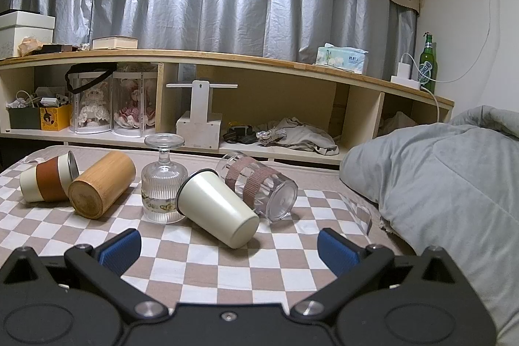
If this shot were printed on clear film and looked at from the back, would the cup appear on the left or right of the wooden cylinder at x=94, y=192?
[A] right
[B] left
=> B
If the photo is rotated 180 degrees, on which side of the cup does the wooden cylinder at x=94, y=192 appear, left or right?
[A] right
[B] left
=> A
